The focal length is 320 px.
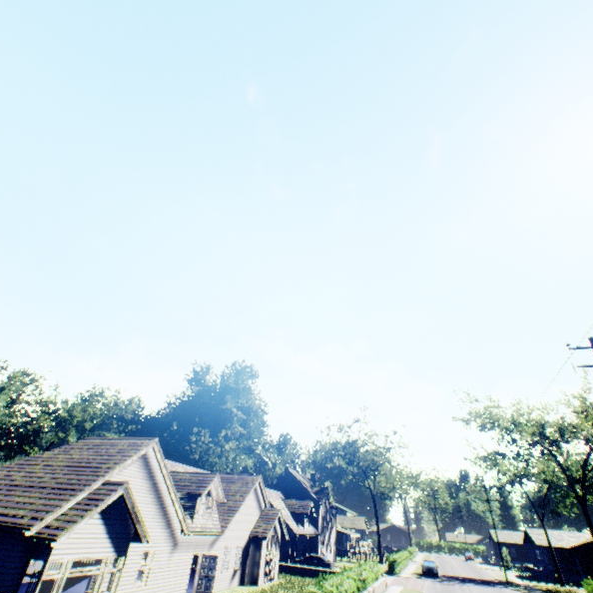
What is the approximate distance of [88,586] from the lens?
2040 cm

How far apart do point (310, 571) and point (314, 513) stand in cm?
1034

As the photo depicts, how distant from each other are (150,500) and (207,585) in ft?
26.3

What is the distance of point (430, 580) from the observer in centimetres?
3778

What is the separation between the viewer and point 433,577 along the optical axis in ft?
135

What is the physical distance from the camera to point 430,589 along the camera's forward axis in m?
31.6

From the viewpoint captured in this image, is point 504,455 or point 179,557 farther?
point 504,455

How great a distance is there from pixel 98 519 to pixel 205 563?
11259 millimetres

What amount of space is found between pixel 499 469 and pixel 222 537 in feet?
165

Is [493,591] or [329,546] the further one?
[329,546]

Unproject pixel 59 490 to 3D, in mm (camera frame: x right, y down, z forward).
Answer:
(-10948, 9071, 14467)

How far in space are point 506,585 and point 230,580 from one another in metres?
36.5

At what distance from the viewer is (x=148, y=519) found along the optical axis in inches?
703

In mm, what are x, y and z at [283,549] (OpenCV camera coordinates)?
(-1604, 29012, 36031)

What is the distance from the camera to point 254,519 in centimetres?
2862

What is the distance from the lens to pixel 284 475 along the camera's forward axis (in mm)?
49841

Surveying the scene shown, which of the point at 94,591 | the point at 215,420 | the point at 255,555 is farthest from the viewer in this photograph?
the point at 215,420

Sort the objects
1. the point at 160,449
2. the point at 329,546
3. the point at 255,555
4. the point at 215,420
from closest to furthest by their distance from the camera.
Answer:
the point at 160,449 → the point at 255,555 → the point at 329,546 → the point at 215,420

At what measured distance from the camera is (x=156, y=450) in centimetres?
1858

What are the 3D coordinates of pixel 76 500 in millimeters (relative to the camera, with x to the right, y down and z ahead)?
(-9772, 9161, 13917)

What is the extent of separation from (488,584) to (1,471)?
171 feet

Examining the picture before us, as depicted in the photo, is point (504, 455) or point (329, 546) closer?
point (504, 455)

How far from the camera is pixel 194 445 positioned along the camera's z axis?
2317 inches
